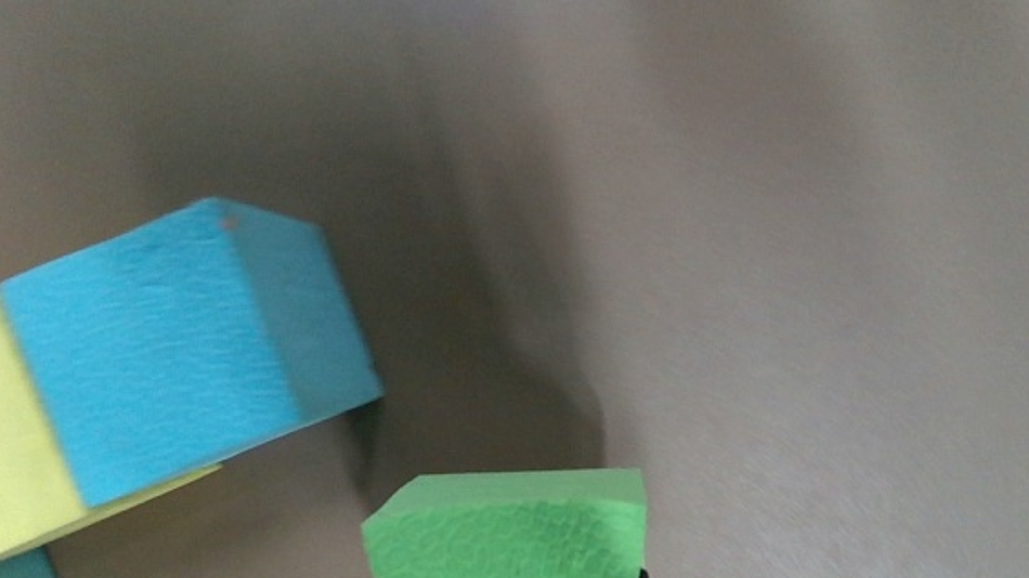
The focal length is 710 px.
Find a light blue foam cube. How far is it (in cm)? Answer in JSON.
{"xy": [185, 341], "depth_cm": 16.7}
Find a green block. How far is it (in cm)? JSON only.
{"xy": [509, 571], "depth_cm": 13.2}
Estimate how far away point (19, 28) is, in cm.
23.2
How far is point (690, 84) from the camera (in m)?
0.218
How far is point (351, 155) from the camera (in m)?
0.225
